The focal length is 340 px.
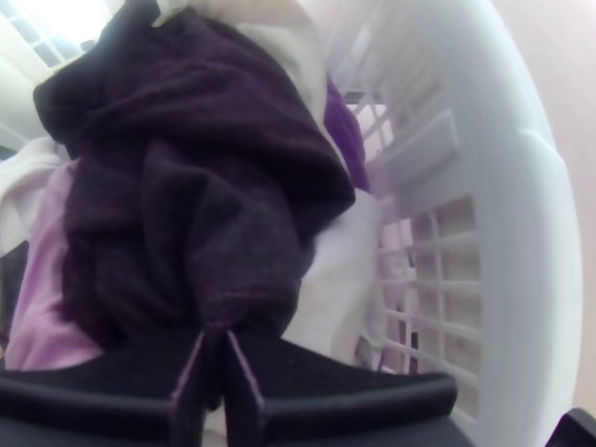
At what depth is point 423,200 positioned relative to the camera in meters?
0.173

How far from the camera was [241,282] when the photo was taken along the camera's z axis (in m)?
0.097

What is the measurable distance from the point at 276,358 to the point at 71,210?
10.0cm

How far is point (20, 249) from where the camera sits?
0.515 ft

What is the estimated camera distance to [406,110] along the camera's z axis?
0.572 feet

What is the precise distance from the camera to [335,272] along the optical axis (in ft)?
0.457

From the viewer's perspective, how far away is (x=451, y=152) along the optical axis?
14.1 cm

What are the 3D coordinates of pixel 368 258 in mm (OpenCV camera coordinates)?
(33, 16, 153)

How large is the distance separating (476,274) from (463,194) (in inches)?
1.34

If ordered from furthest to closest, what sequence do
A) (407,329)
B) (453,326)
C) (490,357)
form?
(407,329) > (453,326) > (490,357)

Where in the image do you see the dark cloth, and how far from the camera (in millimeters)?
(198,163), 120 millimeters

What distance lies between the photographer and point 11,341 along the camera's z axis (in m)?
0.095

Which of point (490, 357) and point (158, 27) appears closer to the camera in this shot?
point (490, 357)

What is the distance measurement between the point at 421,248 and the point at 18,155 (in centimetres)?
28.3

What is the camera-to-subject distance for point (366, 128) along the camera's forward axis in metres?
0.234

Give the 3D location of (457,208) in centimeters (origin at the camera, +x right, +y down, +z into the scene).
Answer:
(7.4, -0.7, 14.2)

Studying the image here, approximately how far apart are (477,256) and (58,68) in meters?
0.365

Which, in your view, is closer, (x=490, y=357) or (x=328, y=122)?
(x=490, y=357)
